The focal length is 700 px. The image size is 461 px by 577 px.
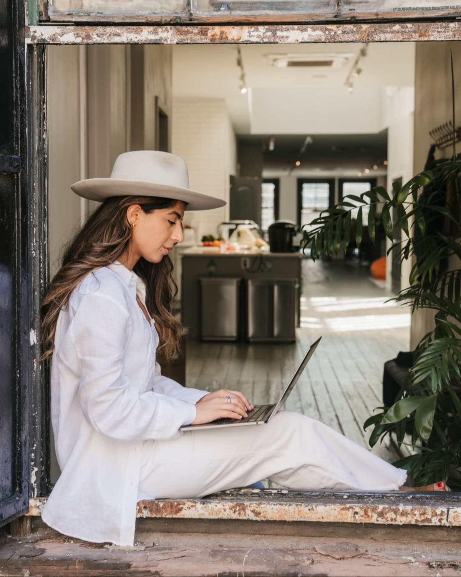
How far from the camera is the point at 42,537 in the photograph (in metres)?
2.01

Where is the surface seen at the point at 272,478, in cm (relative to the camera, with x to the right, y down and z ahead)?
(12, 55, 204)

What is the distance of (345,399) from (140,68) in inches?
115

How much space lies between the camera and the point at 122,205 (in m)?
2.02

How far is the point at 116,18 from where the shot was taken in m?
1.90

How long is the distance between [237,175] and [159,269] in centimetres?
1489

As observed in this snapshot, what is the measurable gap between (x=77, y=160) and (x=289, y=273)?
5.18 meters

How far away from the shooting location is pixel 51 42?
1.92 meters

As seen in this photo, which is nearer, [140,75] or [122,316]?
[122,316]

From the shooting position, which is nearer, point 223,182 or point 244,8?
point 244,8

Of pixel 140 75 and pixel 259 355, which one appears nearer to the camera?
pixel 140 75

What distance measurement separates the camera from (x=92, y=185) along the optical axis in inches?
77.1

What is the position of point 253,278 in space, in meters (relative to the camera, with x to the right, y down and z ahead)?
(0.27, -0.11, 8.03)

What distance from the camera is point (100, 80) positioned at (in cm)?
390

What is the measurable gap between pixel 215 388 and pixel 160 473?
142 inches

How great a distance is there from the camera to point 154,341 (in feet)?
6.91

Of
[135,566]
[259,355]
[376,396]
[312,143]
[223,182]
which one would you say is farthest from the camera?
[312,143]

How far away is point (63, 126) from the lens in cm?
281

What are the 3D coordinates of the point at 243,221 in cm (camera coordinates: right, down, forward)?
(19, -100, 1054)

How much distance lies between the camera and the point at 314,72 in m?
9.38

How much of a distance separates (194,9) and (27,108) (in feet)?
1.76

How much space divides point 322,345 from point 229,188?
6386 mm

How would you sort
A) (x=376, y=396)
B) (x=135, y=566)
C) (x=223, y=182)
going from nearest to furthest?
(x=135, y=566) → (x=376, y=396) → (x=223, y=182)
